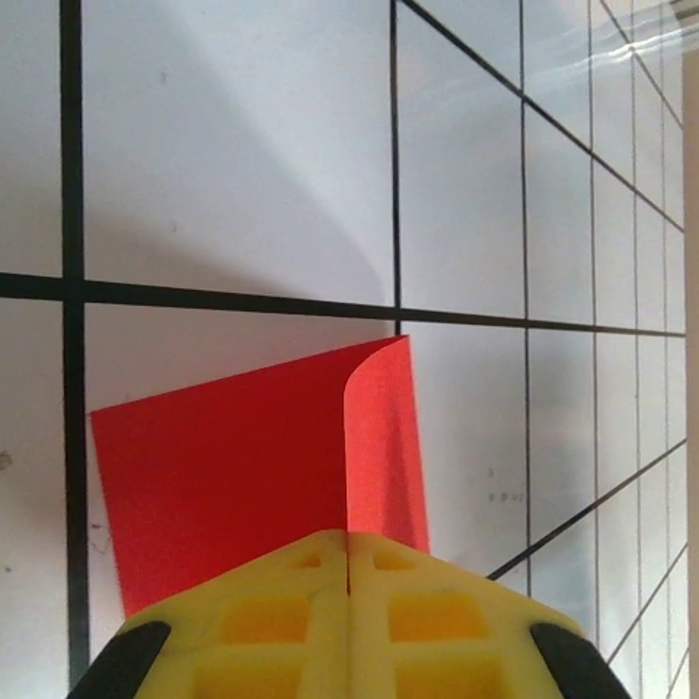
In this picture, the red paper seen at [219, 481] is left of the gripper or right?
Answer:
left
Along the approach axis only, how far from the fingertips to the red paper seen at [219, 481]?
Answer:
14mm
